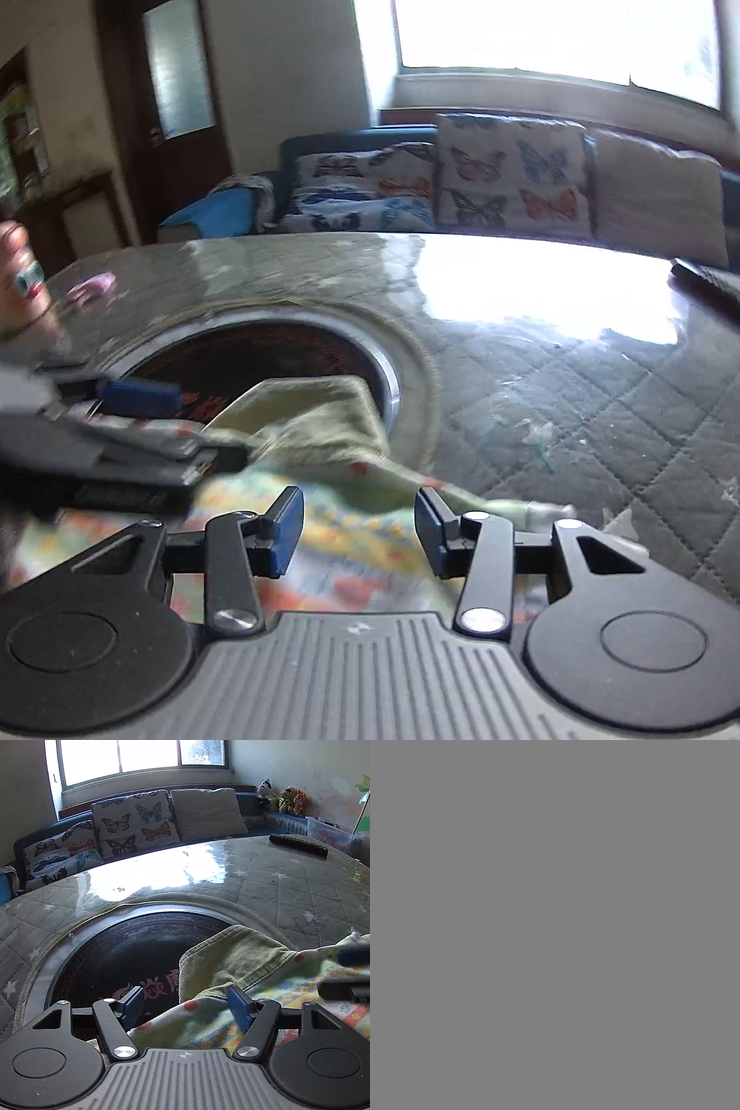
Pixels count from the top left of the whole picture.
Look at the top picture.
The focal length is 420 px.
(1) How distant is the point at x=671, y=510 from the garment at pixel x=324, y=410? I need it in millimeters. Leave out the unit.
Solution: 200
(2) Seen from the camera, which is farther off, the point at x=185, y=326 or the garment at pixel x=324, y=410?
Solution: point at x=185, y=326
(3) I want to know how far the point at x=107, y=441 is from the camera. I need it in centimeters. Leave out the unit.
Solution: 14.0
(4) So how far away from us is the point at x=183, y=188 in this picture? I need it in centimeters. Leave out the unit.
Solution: 237.6
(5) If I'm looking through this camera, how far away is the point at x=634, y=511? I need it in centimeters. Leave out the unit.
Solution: 17.4
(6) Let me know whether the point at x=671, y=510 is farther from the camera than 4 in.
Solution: yes
